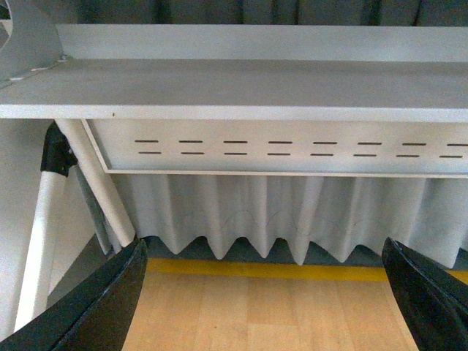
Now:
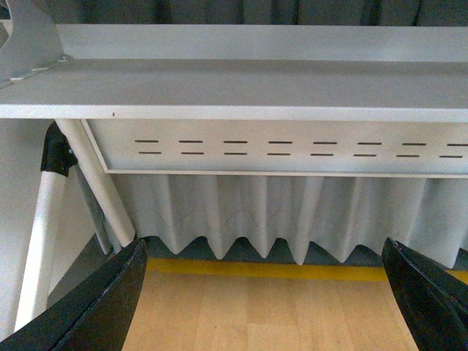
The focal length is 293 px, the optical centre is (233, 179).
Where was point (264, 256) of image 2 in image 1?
[264, 256]
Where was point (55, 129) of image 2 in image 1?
[55, 129]
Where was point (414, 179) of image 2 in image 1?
[414, 179]
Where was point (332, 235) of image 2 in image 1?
[332, 235]
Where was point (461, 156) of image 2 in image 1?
[461, 156]
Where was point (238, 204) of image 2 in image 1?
[238, 204]
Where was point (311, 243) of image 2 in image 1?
[311, 243]
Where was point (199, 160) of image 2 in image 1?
[199, 160]
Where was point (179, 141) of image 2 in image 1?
[179, 141]
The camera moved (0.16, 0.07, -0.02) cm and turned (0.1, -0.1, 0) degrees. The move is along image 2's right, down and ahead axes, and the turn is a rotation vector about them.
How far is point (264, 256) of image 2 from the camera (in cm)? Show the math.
Match in image 1: (264, 256)
Lens distortion: small
With the camera's turn undone = (264, 256) rotated by (-0.1, 0.1, 0) degrees = (265, 257)
Disparity in x = 265 - 264 = 1 px, too small to triangulate
Depth by eye ≈ 79.1 cm
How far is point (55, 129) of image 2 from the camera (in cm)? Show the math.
Match in image 1: (55, 129)
Lens distortion: small
With the camera's turn undone = (55, 129) rotated by (-0.1, 0.1, 0) degrees = (56, 130)
Disparity in x = 56 - 55 = 1 px, too small to triangulate
Depth by eye ≈ 53.3 cm
